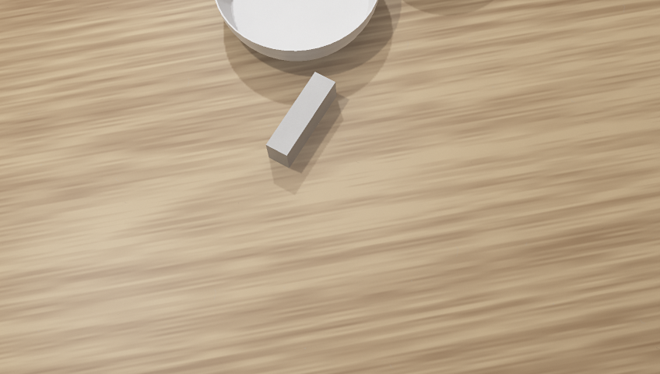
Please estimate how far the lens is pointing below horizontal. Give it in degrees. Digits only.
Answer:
67
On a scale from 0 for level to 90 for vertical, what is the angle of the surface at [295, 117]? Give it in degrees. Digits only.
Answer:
0
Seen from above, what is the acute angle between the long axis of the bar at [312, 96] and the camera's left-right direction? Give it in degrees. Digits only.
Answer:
59
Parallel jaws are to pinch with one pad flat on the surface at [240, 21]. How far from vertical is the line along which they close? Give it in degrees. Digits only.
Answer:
0
